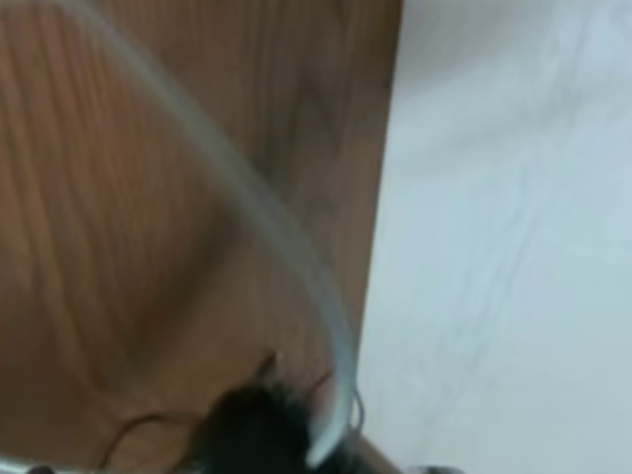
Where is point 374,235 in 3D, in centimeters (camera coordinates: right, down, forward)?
(6.1, 0.0, 75.2)

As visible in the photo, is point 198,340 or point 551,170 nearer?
point 551,170

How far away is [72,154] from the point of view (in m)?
0.392

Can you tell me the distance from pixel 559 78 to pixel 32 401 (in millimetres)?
443

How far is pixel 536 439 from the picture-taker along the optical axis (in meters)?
0.735

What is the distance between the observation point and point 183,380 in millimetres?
638

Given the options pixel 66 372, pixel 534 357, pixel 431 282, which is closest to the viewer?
pixel 66 372

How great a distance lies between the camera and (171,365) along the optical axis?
60.4cm

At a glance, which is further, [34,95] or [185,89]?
[185,89]

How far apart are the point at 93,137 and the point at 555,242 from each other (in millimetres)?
369

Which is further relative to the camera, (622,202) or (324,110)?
(324,110)

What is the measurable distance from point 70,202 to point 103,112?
6.2cm

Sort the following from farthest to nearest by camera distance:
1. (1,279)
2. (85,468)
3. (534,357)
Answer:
1. (534,357)
2. (85,468)
3. (1,279)

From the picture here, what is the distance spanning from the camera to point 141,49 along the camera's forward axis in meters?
0.387

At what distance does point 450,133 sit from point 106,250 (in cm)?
30.1

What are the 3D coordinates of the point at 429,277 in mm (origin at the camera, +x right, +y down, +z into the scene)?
(114, 43, 721)

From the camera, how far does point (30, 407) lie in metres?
0.494

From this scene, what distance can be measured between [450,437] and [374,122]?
452 millimetres

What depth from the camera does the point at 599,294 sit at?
0.564m

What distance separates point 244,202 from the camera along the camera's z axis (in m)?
0.545

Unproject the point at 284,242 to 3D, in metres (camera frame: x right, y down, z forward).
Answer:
(-0.031, 0.005, 0.623)

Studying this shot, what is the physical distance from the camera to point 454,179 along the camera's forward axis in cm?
61.3

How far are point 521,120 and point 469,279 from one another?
0.195m
